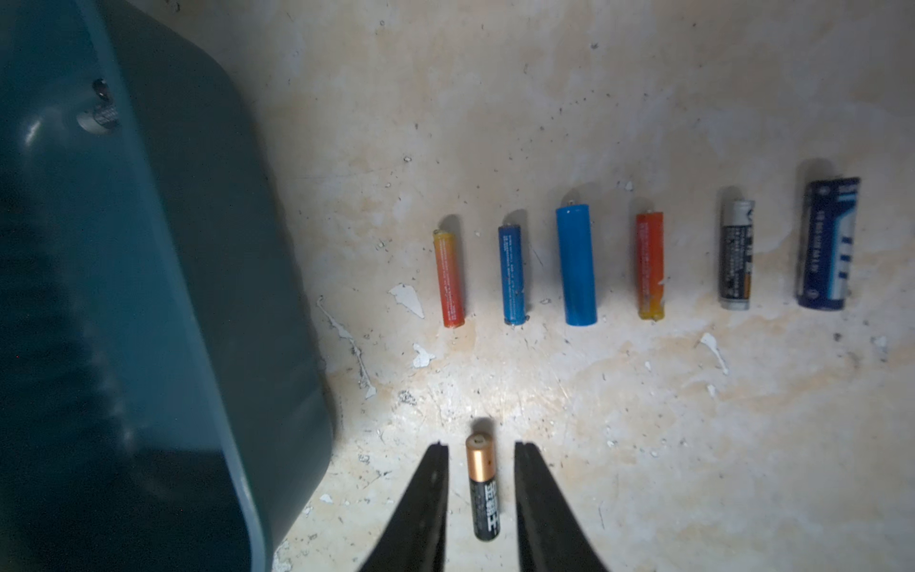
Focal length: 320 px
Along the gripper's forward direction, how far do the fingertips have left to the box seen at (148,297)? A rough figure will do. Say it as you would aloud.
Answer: Ninety-two millimetres
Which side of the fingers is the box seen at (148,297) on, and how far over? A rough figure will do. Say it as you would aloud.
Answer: Left: one hundred seventy-nine millimetres
